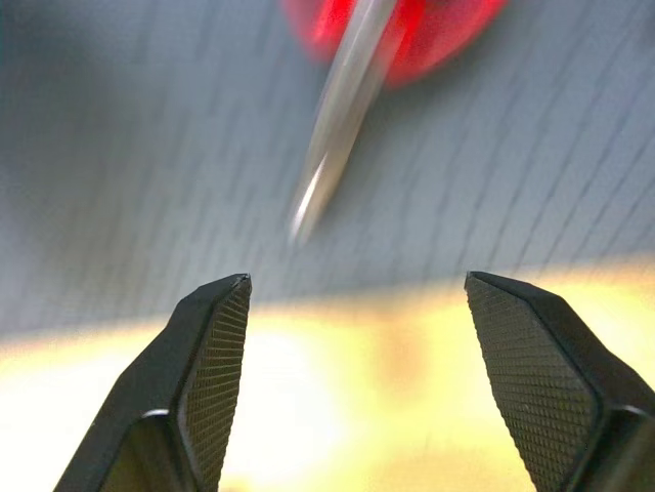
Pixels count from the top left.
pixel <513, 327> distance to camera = 7.9 centimetres
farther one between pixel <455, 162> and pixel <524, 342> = pixel <455, 162>
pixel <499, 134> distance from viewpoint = 18.4 centimetres
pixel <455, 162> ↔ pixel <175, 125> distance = 12.8 centimetres
